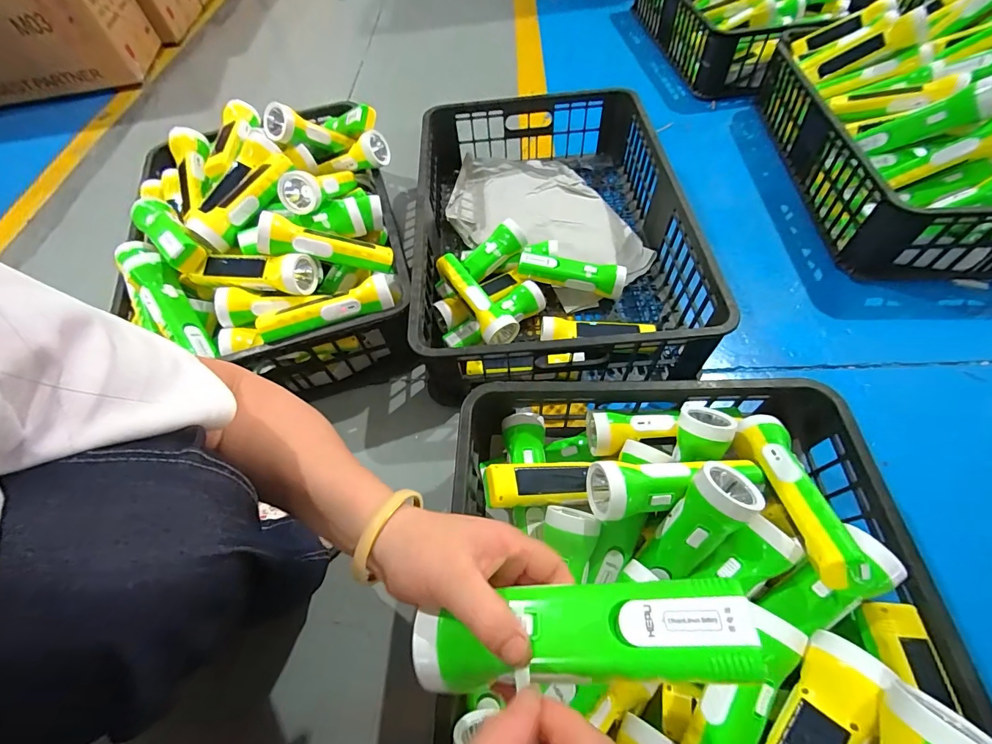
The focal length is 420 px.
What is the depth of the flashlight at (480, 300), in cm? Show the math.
Endpoints: (436, 261), (513, 340)
Real size ≈ 16.4 cm
Apparent size = √((513 - 436)² + (340 - 261)²) = 110 px
Distance from the camera = focal length × real size / apparent size = 420 × 16.4 / 110 = 62.6 cm
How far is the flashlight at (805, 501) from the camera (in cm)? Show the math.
Endpoints: (742, 419), (848, 578)
Real size ≈ 17.8 cm
Apparent size = √((848 - 742)² + (578 - 419)²) = 191 px
Distance from the camera = focal length × real size / apparent size = 420 × 17.8 / 191 = 39.1 cm
